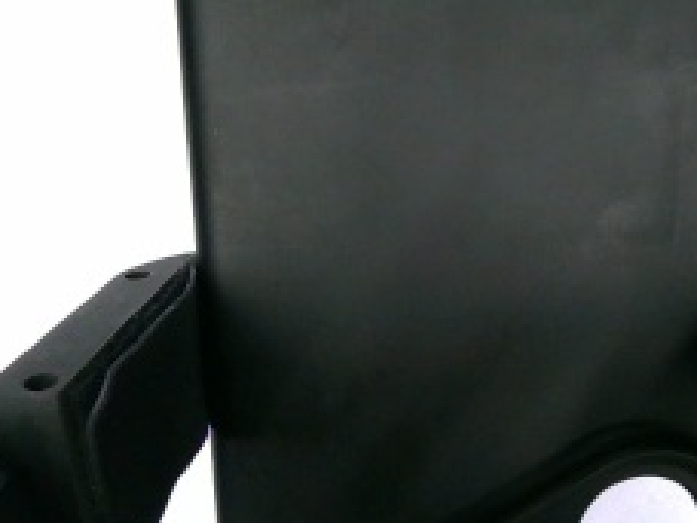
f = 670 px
### Say how far the spot at pixel (359, 258) is from the black phone case at (484, 230).
Roughly 16 mm

### For this image, determine the depth of the black phone case at (484, 230).
Roughly 79 mm

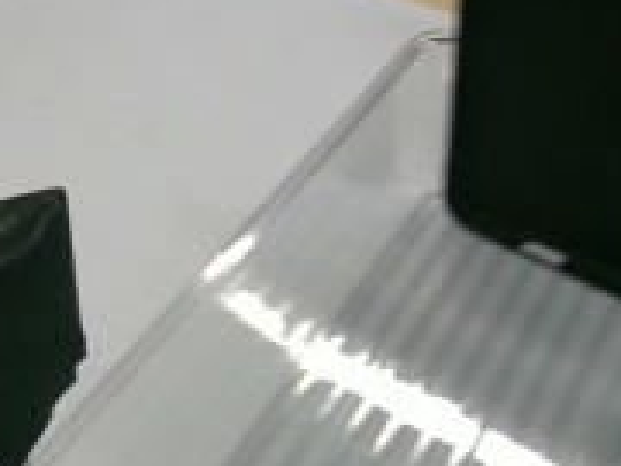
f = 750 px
### Say how far the spot at pixel (15, 153) is from the black phone case at (598, 56).
Roughly 236 mm

### For this image, determine the depth of the black phone case at (598, 56).
Roughly 191 mm

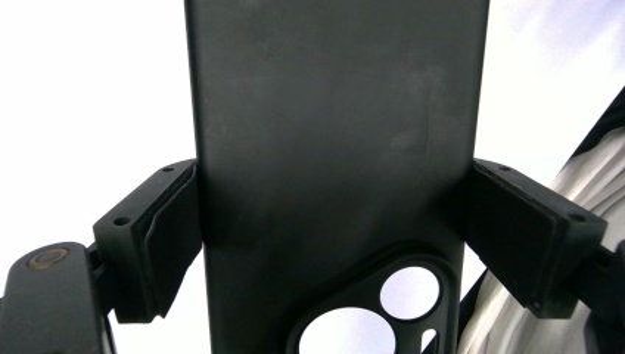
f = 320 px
### Say how far the phone case at (332, 148) is from the spot at pixel (482, 34).
Roughly 45 mm

### For this image, determine the depth of the spot at pixel (482, 34).
Roughly 77 mm

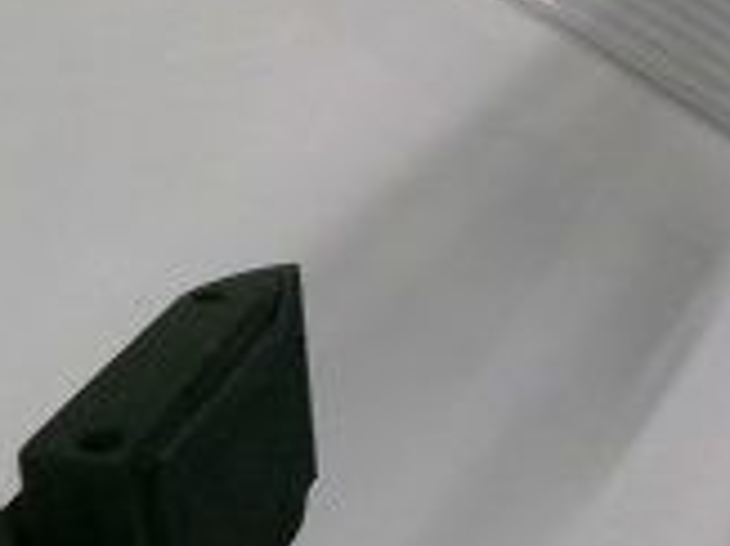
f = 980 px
### Say how far the spot at pixel (526, 60) is from the spot at pixel (132, 266).
Roughly 132 mm

### For this image, determine the depth of the spot at pixel (132, 266).
Roughly 256 mm

